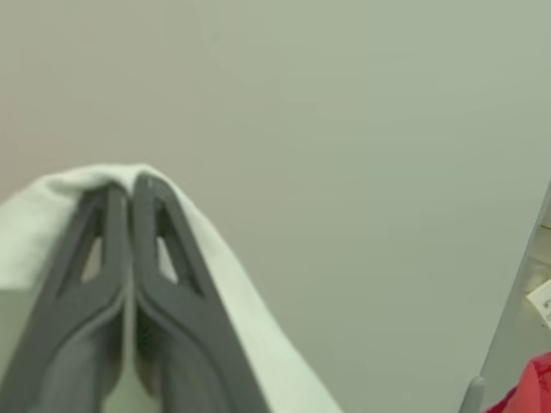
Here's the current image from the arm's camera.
Can you see whether the spot at pixel 373,290 or the spot at pixel 234,84 is farther from the camera?

the spot at pixel 373,290

Depth of the spot at pixel 200,372 from the viewer in metres?

approximately 0.075m

Tell me how far it is between the spot at pixel 301,319 and the spot at pixel 248,156. [metres]

approximately 0.227m

Am I right that the spot at pixel 248,156 is closer to the camera than the spot at pixel 301,319, or not? Reply YES or NO.

YES

From where this photo was taken, how far away is the spot at pixel 182,167 in metres?

approximately 0.549m

